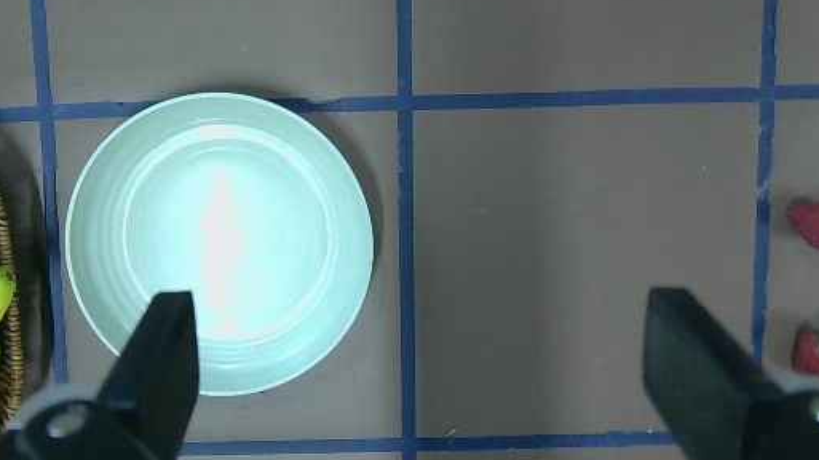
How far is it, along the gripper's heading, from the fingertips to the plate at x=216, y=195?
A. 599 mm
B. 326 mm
B
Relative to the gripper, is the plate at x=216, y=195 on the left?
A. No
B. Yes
B
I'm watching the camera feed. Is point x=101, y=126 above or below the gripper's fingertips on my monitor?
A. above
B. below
A
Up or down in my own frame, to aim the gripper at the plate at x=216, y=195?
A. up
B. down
B
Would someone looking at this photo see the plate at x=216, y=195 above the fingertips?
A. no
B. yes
B
